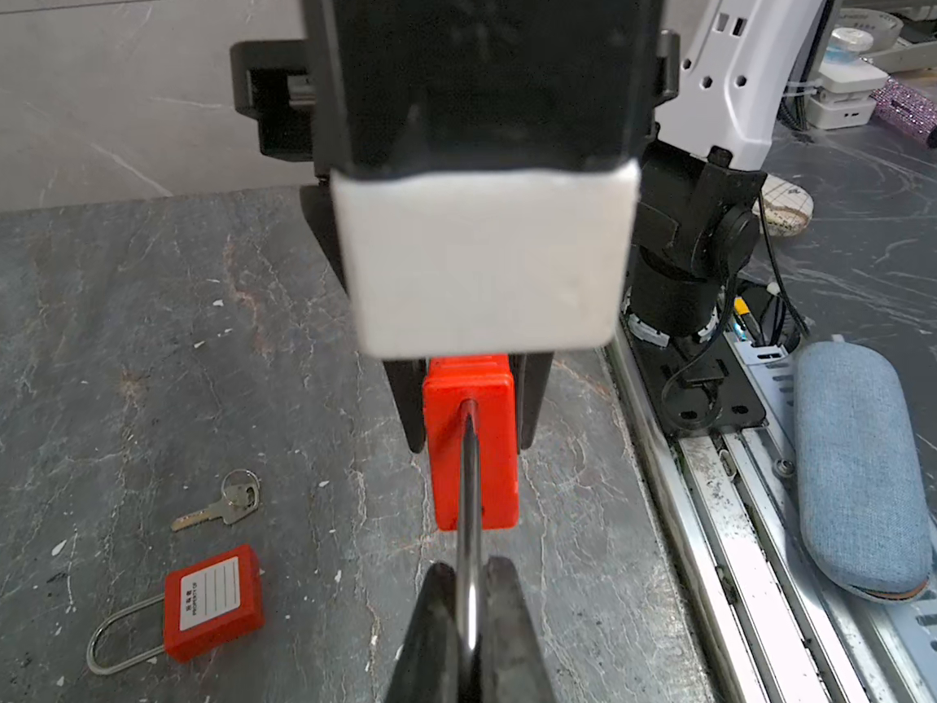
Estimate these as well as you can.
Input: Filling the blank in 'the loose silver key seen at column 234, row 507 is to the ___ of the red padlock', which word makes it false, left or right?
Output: right
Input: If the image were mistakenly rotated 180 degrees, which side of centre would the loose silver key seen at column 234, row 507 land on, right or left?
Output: right
